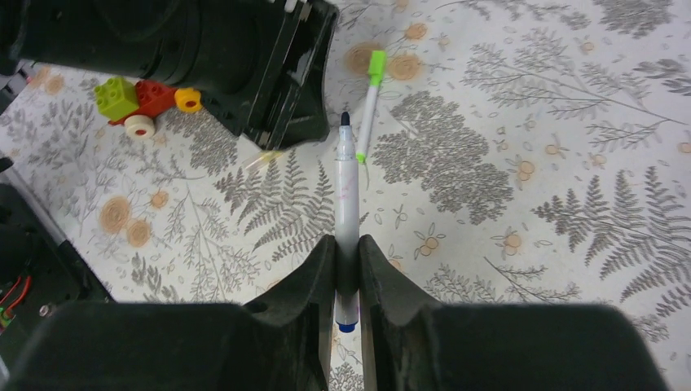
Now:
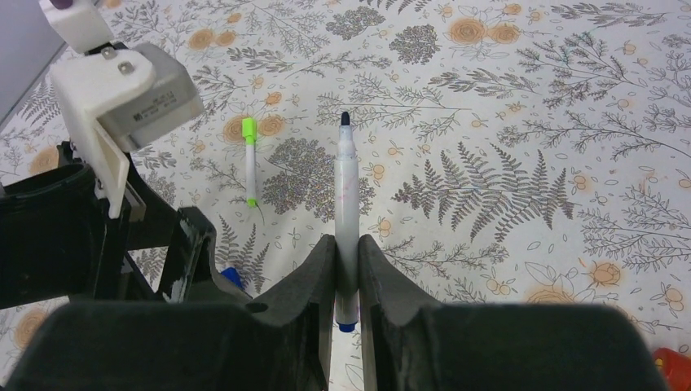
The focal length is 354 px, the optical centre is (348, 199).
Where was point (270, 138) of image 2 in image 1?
[399, 83]
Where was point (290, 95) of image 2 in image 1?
[438, 33]
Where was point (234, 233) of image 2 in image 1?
[331, 187]
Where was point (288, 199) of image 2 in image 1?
[402, 168]
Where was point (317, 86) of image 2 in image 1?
[476, 31]
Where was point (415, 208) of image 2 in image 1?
[559, 233]
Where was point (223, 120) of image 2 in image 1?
[347, 44]
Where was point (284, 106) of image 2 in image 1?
[427, 46]
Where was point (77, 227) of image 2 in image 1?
moved
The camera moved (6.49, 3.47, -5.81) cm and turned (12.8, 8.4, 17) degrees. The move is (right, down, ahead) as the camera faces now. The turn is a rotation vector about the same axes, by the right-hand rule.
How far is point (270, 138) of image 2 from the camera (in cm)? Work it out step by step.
Match in image 1: (399, 83)
Lens distortion: small
Without the rotation = (399, 83) rotated by (-12.8, -8.4, -17) degrees = (323, 164)
Shift in x = 323 - 270 = 53 px
Pixels from centre = 323 - 348 = -25 px
Depth = (focal length * move right - pixels from centre * move ahead) / shift = (354 * 6.49 - (-25) * (-5.81)) / 53 = (2297.46 - 145.25) / 53 = 2152.21 / 53 = 40.6 cm
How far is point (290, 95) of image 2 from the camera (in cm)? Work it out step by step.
Match in image 1: (438, 33)
Lens distortion: small
Without the rotation = (438, 33) rotated by (-12.8, -8.4, -17) degrees = (344, 113)
Shift in x = 344 - 290 = 54 px
Pixels from centre = 344 - 348 = -4 px
Depth = (focal length * move right - pixels from centre * move ahead) / shift = (354 * 6.49 - (-4) * (-5.81)) / 54 = (2297.46 - 23.24) / 54 = 2274.22 / 54 = 42.1 cm
